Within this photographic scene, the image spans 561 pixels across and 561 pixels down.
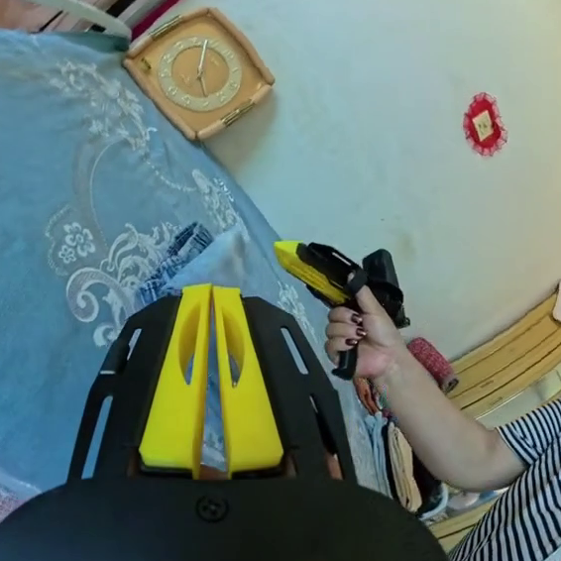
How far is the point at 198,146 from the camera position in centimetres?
102.6

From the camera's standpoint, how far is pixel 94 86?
0.504 meters

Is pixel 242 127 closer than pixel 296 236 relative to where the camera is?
Yes

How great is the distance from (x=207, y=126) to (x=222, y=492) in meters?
1.155

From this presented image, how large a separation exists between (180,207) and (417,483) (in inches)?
70.43

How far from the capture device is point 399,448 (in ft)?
3.651

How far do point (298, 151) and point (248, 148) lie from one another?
232 millimetres

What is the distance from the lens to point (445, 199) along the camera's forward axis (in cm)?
144.3

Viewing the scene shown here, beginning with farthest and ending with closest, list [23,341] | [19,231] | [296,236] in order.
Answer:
[296,236]
[19,231]
[23,341]

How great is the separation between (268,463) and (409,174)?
1.576 m

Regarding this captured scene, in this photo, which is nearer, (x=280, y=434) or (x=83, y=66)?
(x=280, y=434)

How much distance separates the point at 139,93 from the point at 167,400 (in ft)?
3.514

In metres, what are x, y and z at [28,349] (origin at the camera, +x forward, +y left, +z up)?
(0.165, 0.211, -0.057)

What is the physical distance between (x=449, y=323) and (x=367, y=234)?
114.1 cm

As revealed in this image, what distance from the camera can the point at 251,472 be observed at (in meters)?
0.059

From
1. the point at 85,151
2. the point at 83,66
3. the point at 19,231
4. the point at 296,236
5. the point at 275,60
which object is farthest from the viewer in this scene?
the point at 296,236

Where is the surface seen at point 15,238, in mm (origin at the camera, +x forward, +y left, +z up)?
(194, 264, 50)

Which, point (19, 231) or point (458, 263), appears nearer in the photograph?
point (19, 231)

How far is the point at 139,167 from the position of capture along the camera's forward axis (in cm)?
52.7

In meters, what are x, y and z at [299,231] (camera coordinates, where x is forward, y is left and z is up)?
(1.450, -0.105, 0.254)

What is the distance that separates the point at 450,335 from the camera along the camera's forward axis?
2086 millimetres

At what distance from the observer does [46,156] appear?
11.05 inches

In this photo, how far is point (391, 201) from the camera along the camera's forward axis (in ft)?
4.667
